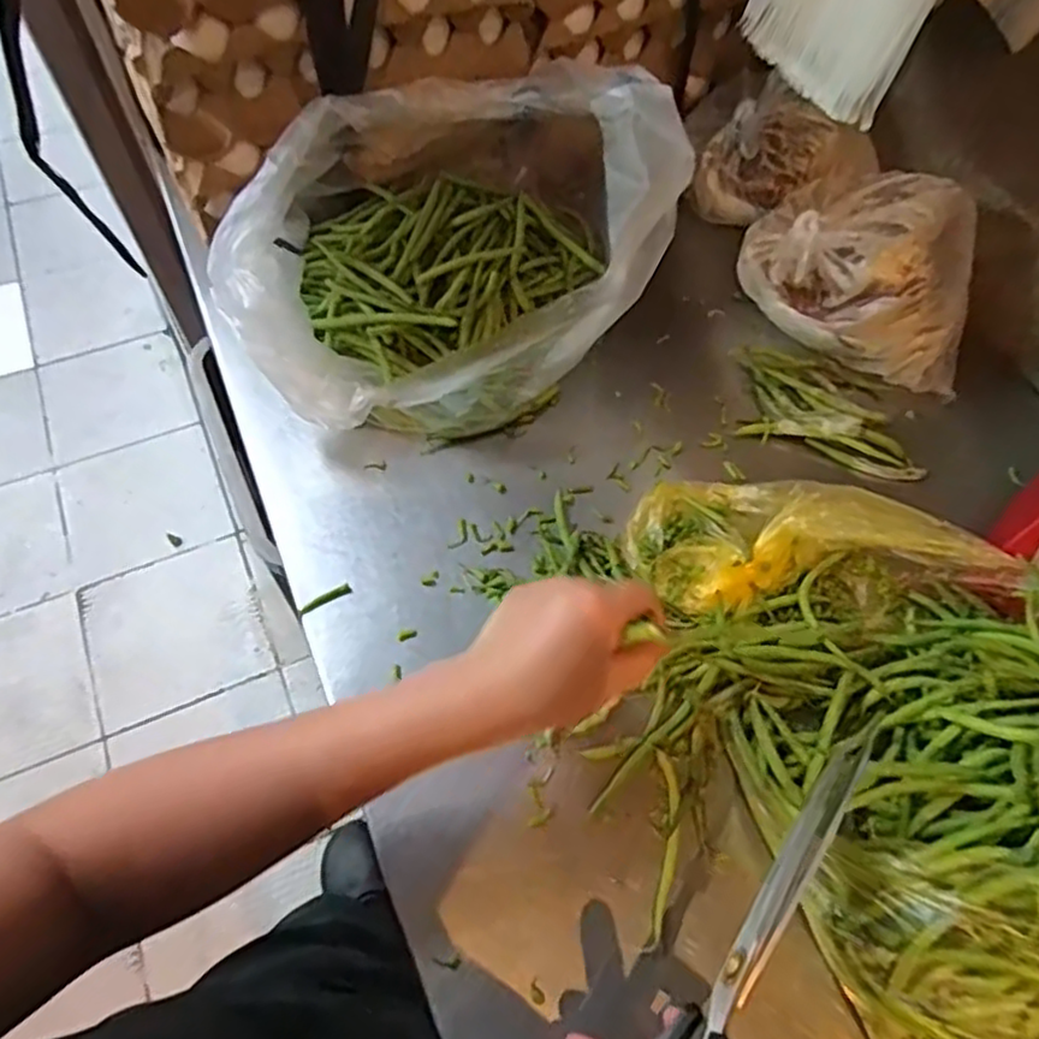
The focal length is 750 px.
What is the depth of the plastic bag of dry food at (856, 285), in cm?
56.4
